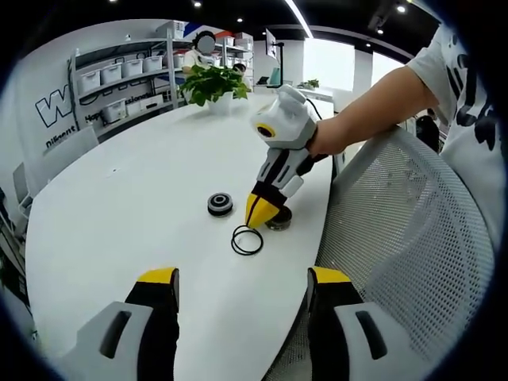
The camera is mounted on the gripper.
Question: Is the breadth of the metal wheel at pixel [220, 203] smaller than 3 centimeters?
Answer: no

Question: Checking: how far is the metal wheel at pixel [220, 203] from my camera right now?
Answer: 26.8 centimeters

